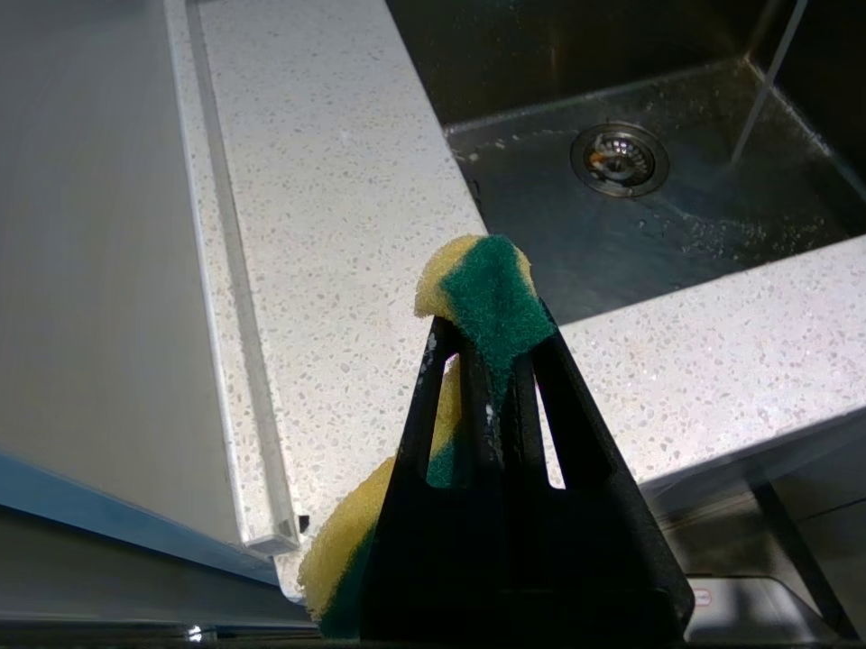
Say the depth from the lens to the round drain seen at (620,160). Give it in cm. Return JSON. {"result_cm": 67.8}
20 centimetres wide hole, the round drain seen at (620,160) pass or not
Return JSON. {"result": true}
